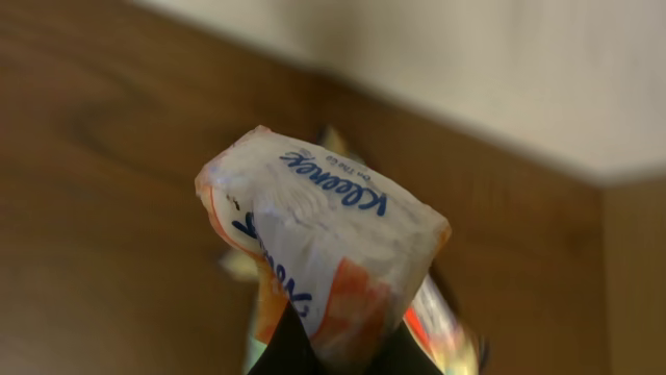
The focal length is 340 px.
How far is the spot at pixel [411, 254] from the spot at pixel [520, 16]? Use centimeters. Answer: Estimated: 24 cm.
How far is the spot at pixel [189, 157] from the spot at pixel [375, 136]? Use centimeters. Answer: Estimated: 15 cm.
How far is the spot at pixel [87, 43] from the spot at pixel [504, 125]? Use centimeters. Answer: Estimated: 36 cm.
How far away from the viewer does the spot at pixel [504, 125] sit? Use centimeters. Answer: The depth is 35 cm.
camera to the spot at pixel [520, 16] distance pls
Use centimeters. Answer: Around 23 cm.
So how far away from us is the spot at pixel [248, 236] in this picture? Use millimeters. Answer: 92 mm or so.
